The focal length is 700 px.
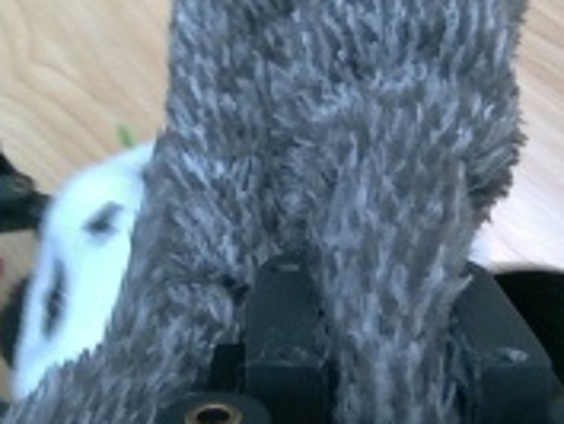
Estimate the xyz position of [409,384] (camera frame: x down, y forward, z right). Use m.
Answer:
(0.019, 0.075, 0.014)

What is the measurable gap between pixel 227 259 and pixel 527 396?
5.2 cm

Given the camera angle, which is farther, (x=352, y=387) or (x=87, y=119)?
(x=87, y=119)

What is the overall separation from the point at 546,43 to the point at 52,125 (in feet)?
0.732

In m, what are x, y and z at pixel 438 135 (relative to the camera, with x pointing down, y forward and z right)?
(-0.010, 0.093, 0.021)

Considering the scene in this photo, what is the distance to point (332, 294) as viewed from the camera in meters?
0.083

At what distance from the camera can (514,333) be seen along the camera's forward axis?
7.7cm

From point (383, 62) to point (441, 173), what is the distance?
0.063 ft

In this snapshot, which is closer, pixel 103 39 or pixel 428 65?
pixel 428 65

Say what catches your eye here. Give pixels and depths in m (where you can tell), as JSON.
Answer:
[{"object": "panda", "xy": [84, 269], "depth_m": 0.154}, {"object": "cloth", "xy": [355, 78]}]

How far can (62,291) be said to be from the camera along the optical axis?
0.520ft

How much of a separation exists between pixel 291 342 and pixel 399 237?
0.019m

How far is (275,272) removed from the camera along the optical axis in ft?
0.309

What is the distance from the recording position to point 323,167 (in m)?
0.095

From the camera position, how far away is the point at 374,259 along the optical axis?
83 mm

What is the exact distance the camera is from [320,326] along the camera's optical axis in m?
0.082

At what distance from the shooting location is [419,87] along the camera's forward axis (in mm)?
96

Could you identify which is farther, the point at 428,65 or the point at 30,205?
the point at 30,205
